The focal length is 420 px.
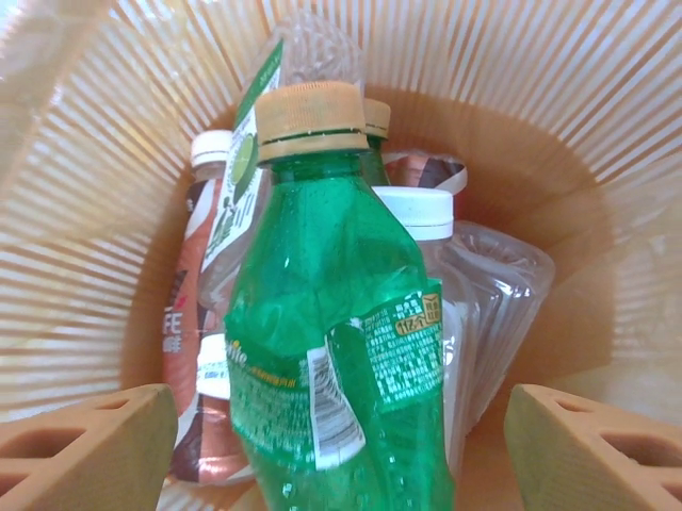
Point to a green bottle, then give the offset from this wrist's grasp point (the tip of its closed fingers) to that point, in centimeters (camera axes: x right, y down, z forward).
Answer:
[329,351], offset (-0.3, -1.0, 0.7)

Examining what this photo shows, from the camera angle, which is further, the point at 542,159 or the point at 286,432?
the point at 542,159

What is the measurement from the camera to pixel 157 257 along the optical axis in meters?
0.21

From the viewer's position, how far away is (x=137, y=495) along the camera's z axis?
0.259 feet

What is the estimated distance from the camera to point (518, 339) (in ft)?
0.64

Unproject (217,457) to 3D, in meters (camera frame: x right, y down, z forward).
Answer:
(-0.050, 0.085, 0.173)

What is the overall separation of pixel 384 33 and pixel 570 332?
0.545 ft

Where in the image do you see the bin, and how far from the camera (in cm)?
(512, 128), 22.7 cm

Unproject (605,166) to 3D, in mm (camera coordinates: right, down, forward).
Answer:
(129, -42, 202)

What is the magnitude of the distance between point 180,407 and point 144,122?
4.86 inches

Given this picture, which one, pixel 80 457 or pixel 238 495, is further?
pixel 238 495

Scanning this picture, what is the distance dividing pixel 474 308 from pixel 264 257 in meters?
0.11

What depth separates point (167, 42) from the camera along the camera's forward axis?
0.552 feet

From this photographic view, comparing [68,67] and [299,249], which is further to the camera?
[68,67]

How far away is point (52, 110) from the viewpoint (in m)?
0.14

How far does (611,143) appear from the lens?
0.19m

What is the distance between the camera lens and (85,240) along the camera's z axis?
167mm

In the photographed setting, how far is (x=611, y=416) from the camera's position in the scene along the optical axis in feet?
0.24

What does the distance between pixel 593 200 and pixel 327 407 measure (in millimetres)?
185
